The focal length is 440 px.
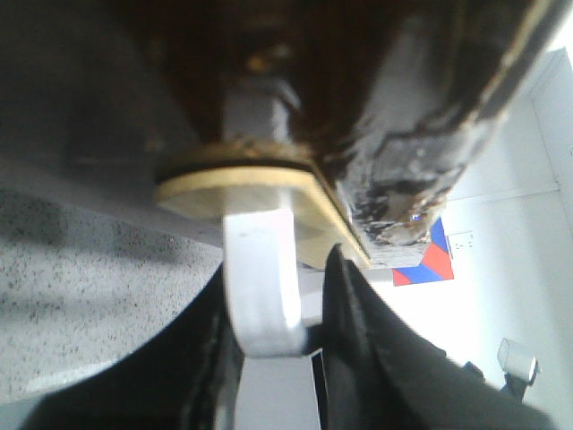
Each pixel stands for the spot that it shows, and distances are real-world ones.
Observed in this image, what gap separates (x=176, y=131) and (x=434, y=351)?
0.198ft

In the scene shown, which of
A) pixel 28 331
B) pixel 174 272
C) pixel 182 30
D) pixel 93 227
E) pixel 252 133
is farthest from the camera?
pixel 174 272

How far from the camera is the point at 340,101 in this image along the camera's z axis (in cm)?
6.1

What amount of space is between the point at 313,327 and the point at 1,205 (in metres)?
0.165

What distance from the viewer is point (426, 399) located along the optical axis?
6.7 centimetres

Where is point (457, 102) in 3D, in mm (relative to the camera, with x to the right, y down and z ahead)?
(25, -14, 65)

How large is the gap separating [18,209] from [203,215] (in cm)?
15.8

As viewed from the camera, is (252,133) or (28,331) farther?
(28,331)

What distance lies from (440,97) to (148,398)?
60mm

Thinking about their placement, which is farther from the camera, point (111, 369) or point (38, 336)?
point (38, 336)

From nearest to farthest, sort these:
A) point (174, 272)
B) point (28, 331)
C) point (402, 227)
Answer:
1. point (402, 227)
2. point (28, 331)
3. point (174, 272)

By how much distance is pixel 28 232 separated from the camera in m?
0.208

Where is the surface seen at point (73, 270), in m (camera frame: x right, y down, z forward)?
(-0.110, 0.039, 0.229)

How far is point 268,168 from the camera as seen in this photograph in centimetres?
7.8

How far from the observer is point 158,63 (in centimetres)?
5.1

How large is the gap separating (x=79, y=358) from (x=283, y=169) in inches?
7.68

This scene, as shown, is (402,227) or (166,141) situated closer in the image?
(166,141)

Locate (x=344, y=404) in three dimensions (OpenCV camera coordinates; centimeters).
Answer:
(1.2, 4.5, 9.6)

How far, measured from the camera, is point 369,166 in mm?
85

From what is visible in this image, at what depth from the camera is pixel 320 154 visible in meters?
0.078

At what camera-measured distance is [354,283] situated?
105 mm

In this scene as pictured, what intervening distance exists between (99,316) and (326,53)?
233 millimetres

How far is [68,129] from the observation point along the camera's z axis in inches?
2.49
